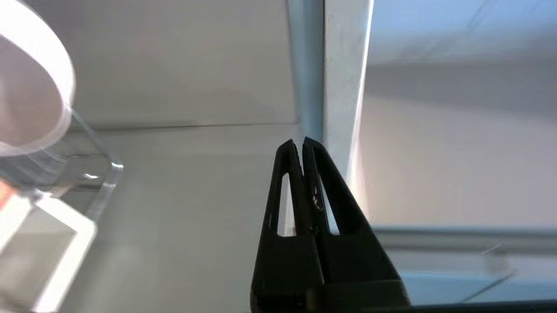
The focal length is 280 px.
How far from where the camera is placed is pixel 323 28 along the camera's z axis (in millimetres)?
270

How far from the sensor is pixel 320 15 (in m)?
0.272

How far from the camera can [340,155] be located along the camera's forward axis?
399 millimetres

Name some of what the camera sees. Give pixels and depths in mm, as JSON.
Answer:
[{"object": "bowl", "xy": [30, 86], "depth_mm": 181}]
